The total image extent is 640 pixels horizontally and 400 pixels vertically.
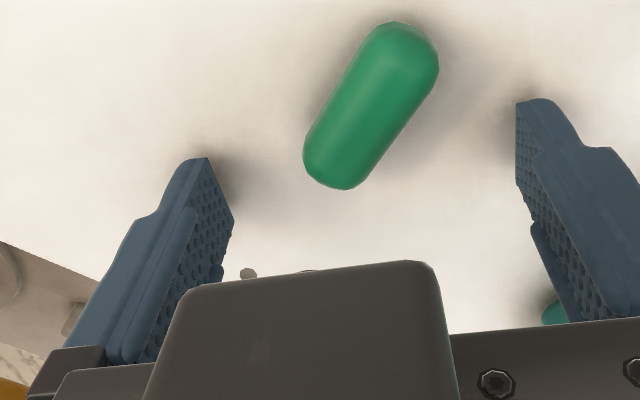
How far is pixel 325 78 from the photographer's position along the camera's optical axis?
14.7cm

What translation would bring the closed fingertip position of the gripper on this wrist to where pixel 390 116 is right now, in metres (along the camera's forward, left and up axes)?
(-0.028, -0.006, 0.012)

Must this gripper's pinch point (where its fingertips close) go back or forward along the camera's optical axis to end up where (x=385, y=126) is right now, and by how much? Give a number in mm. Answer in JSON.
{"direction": "back", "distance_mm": 26}

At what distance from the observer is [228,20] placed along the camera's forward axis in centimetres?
13.8

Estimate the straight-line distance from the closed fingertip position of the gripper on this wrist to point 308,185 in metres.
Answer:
0.023

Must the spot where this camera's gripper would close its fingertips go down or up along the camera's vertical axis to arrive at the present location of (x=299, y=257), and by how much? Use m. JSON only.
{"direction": "down", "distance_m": 0.033}

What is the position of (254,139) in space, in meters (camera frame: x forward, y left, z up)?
(0.161, 0.022, 0.020)

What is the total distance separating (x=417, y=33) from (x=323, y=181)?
0.158 feet

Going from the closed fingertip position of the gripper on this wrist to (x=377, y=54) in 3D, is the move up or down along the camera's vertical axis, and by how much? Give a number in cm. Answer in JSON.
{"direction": "up", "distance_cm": 2.6}

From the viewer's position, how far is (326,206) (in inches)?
6.94

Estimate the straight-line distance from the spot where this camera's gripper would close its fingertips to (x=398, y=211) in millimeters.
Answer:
28

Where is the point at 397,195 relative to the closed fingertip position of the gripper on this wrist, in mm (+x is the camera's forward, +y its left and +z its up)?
(14, -14, -9)

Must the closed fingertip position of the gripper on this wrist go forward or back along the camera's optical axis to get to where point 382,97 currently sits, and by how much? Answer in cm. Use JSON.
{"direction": "back", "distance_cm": 3.2}

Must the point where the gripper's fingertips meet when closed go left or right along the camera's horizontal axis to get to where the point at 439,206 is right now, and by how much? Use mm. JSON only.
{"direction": "right", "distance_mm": 29}

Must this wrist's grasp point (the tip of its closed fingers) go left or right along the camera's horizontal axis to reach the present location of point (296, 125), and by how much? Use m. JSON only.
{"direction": "left", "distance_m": 0.021}

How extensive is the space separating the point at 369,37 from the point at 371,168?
0.037 m

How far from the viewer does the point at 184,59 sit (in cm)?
14.6

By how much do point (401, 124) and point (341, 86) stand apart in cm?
1.9

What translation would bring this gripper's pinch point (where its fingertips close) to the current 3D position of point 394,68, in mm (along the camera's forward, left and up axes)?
(-36, -5, 22)

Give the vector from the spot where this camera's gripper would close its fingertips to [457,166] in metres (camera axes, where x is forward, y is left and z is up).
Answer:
(0.005, -0.033, 0.001)
